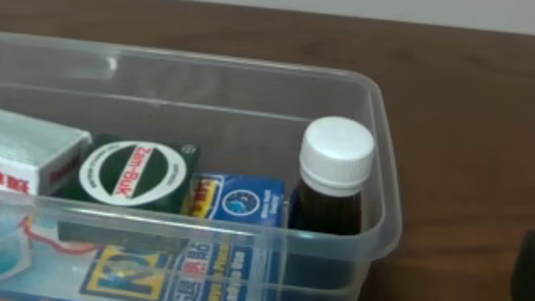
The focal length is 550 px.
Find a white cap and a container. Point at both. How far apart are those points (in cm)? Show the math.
White cap: pixel (339, 140), depth ≈ 22.8 cm
Container: pixel (148, 93), depth ≈ 33.3 cm
Offset in the image plane ≈ 9.8 cm
Depth offset = 33.3 − 22.8 = 10.5 cm
Distance = √(offset in the image plane² + depth offset²) = √(9.8² + 10.5²) = 14.4 cm
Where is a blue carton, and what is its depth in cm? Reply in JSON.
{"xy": [148, 298], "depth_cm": 24.3}
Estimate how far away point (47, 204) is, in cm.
21.7
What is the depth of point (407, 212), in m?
0.353
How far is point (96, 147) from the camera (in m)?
0.319
